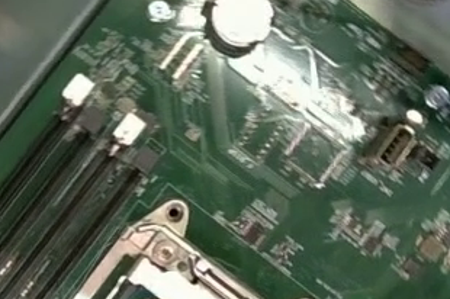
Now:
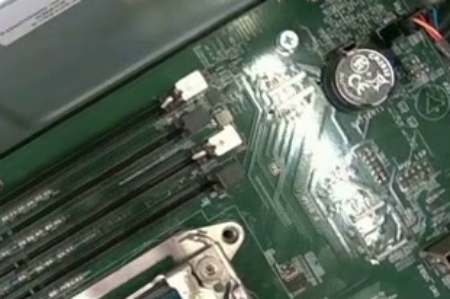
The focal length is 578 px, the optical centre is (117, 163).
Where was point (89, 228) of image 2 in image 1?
[40, 258]
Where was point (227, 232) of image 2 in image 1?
[171, 212]
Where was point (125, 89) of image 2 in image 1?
[24, 114]
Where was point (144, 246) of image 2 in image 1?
[99, 253]
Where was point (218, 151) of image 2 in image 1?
[127, 141]
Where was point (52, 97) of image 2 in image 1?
out of view
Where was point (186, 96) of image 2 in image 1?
[78, 101]
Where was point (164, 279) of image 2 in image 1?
[127, 279]
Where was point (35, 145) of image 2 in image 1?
out of view
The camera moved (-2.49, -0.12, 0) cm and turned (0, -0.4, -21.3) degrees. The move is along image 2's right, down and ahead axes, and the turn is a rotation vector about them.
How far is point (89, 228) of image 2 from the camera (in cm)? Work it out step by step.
In image 1: (40, 258)
Lens distortion: small
Without the rotation = (40, 258) rotated by (0, 0.4, 21.3) degrees = (15, 224)
Disparity in x = 15 − 89 = -74 px
Pixels from centre = 15 − 117 = -102 px
Depth = (focal length × move right − pixels from centre × move ahead) ÷ disparity = (578 × (-2.49) − (-102) × 0) ÷ (-74) = (-1439.22 − 0) ÷ (-74) = -1439.22 ÷ (-74) = 19.4 cm
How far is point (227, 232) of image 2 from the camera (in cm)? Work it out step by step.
In image 1: (171, 212)
Lens distortion: small
Without the rotation = (171, 212) rotated by (0, 0.4, 21.3) degrees = (153, 229)
Disparity in x = 153 − 227 = -74 px
Pixels from centre = 153 − 117 = 36 px
Depth = (focal length × move right − pixels from centre × move ahead) ÷ disparity = (578 × (-2.49) − 36 × 0) ÷ (-74) = (-1439.22 − 0) ÷ (-74) = -1439.22 ÷ (-74) = 19.4 cm
